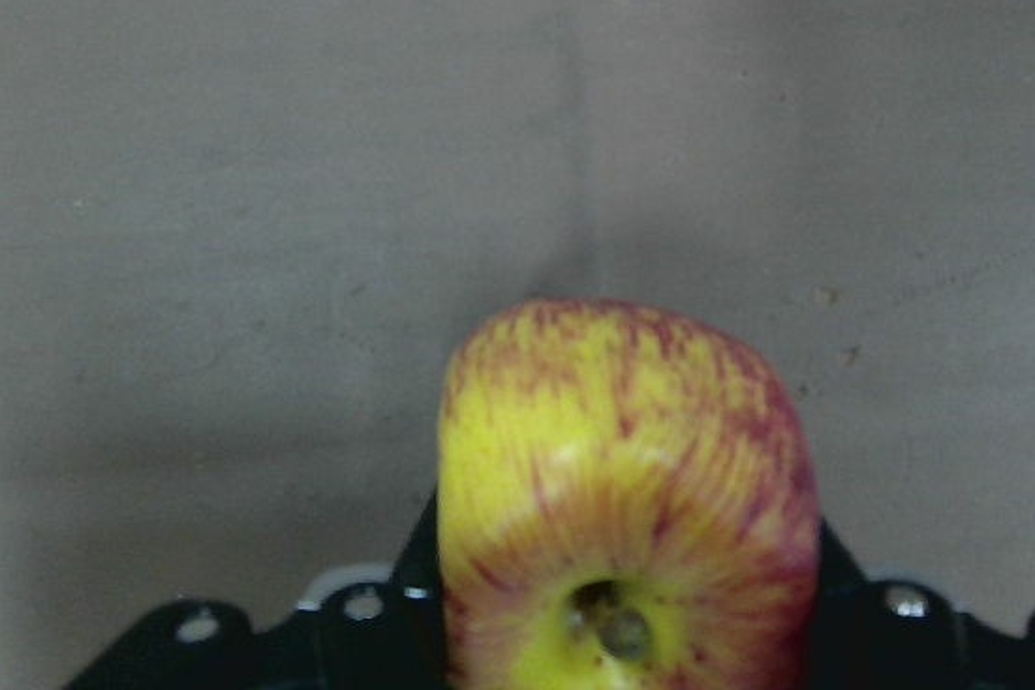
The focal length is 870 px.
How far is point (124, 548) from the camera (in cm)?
16.3
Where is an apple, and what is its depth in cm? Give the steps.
Location: (630, 512)
Edge pixels: (438, 494), (816, 494)
Size in pixels = 816 − 438 = 378 px
Real size ≈ 5.5 cm
Depth = focal length × real size ÷ size in pixels = 870 × 5.5 ÷ 378 = 12.7 cm
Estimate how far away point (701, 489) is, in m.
0.12
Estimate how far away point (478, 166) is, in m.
0.16
